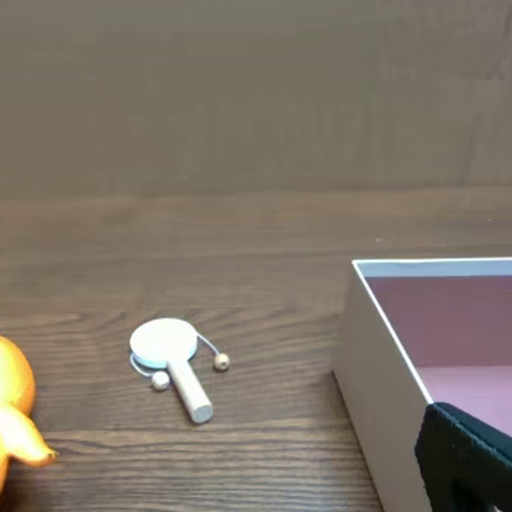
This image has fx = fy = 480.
Straight-line range from the fingertips to the wooden handle: 20.8 centimeters.
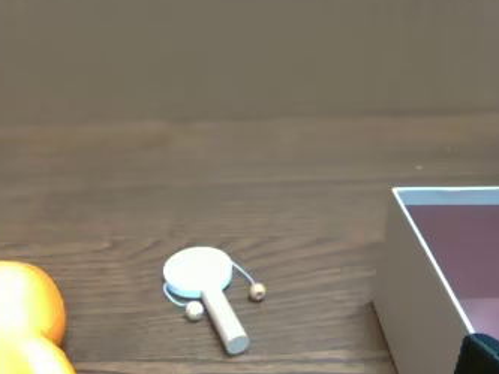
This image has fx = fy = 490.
Straight-line range from the fingertips to the orange toy: 20.8 centimeters.
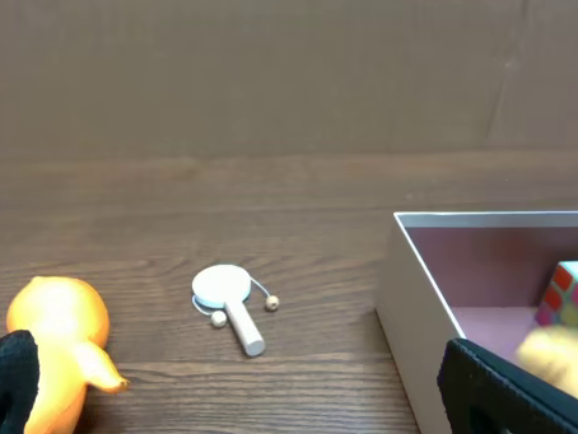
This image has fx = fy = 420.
Straight-line range from the fingertips to the orange toy @ (57, 308): 20.7 centimeters.
